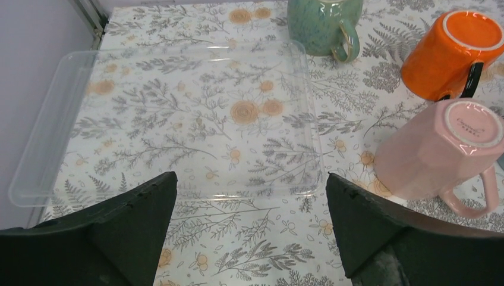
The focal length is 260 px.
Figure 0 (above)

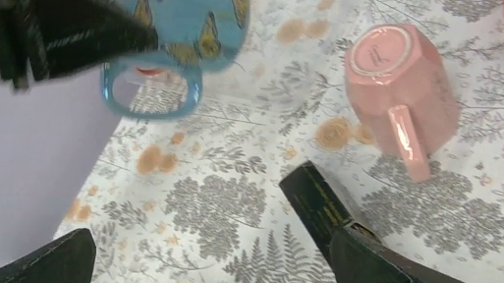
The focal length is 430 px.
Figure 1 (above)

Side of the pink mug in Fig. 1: right.
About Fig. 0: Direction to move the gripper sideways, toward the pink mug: right.
